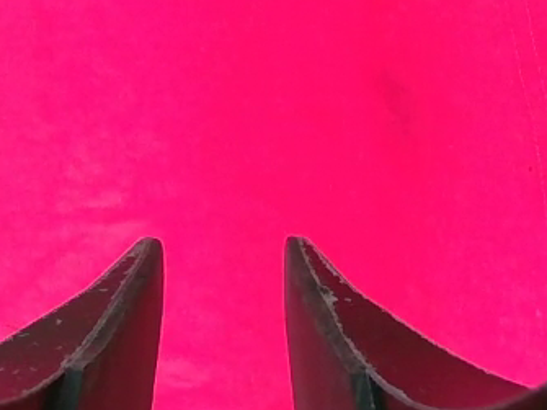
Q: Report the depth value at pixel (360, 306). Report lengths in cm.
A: ~10.5 cm
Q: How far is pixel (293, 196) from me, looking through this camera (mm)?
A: ~263 mm
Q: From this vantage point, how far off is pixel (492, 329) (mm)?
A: ~243 mm
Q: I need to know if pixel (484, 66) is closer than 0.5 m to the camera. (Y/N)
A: Y
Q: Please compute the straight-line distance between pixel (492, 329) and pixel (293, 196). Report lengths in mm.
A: ~90 mm
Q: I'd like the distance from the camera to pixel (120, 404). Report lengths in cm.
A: ~9.0 cm
